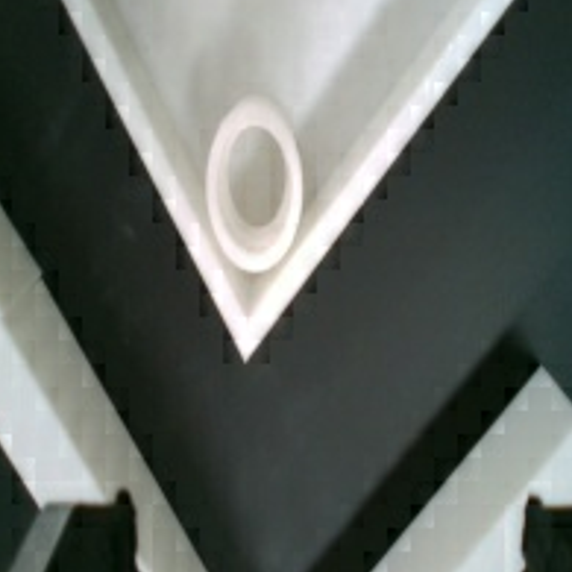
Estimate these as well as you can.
Please tell me the depth of the white tray located at 318,39 as seen from the camera. Answer in millimetres.
about 186 mm
For this image, determine the depth of pixel 92,315. Answer in millimetres.
about 204 mm
